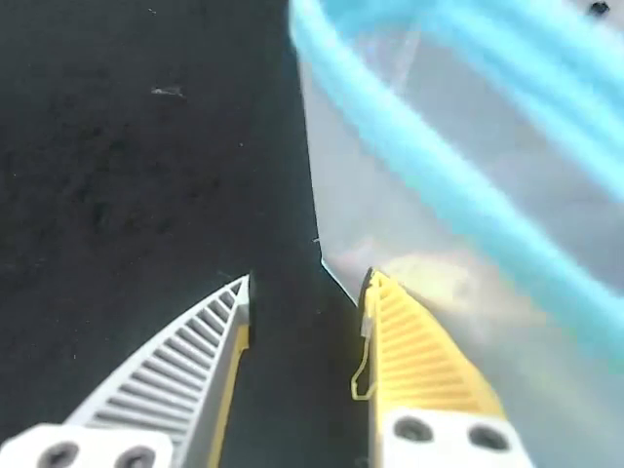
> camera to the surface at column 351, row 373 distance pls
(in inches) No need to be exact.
roughly 10 in
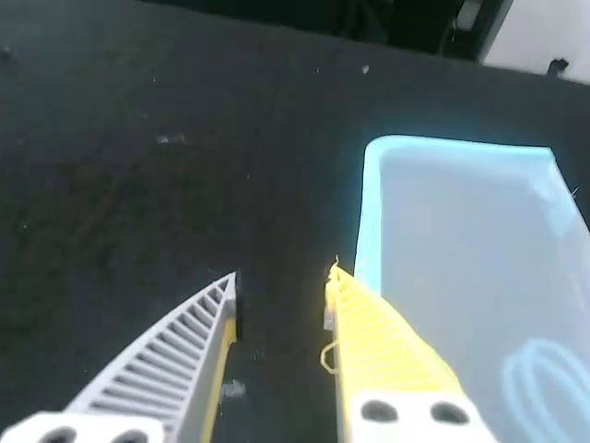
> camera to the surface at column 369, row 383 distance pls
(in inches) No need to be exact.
roughly 3 in
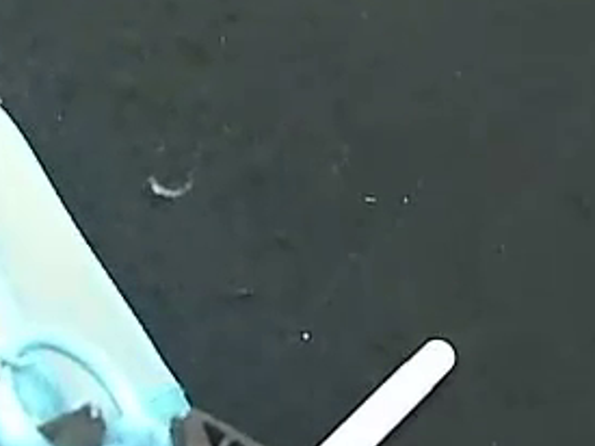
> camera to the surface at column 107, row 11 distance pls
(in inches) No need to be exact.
roughly 14 in
